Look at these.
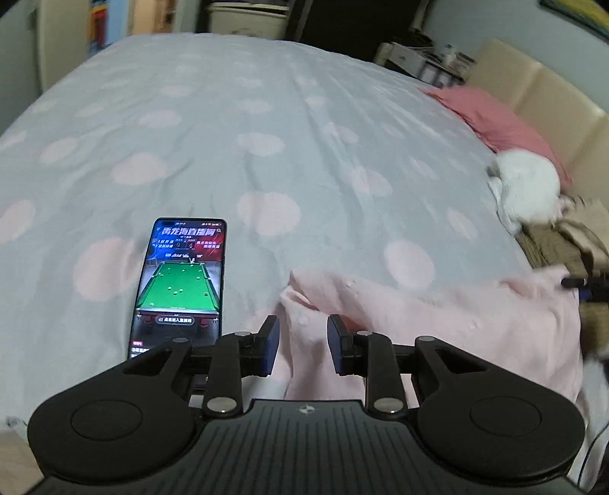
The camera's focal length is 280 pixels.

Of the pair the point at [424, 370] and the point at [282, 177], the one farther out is the point at [282, 177].
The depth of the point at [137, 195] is 0.305 metres.
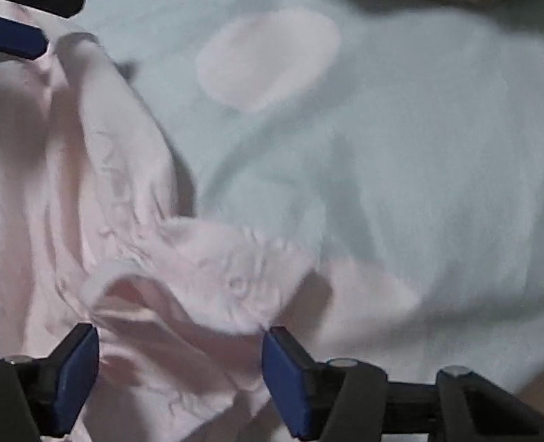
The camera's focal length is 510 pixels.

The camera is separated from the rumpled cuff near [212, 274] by 0.174 metres.
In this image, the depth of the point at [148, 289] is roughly 0.172 metres.
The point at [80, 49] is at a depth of 0.247 metres.
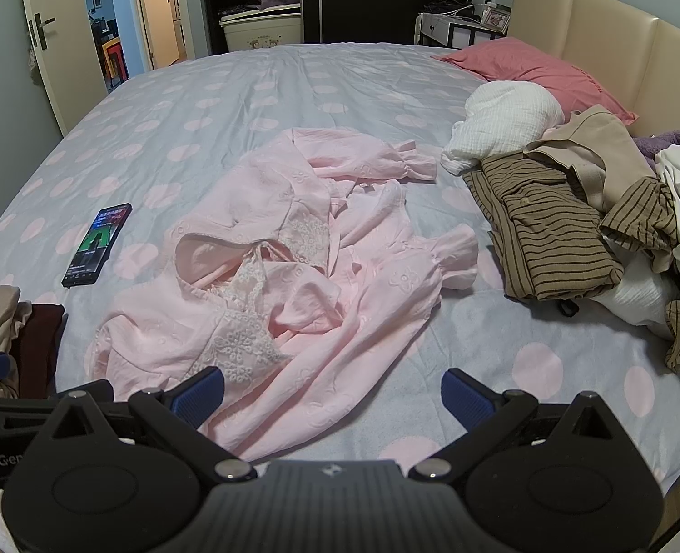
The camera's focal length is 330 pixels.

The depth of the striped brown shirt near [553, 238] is 0.354 metres.
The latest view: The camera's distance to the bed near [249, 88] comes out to 0.840 metres.
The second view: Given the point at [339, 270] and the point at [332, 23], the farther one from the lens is the point at [332, 23].
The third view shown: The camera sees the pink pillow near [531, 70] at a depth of 0.807 metres.
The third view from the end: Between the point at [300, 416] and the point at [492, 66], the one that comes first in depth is the point at [300, 416].
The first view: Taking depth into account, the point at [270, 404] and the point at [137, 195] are 0.338 metres apart.
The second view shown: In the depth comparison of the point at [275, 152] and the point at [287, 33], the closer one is the point at [275, 152].
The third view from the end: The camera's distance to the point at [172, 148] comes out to 0.392 metres.
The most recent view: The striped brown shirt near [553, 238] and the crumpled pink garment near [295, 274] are 0.306 metres apart.
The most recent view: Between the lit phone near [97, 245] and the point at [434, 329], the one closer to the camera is the point at [434, 329].
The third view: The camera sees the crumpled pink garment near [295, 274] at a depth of 0.333 metres.
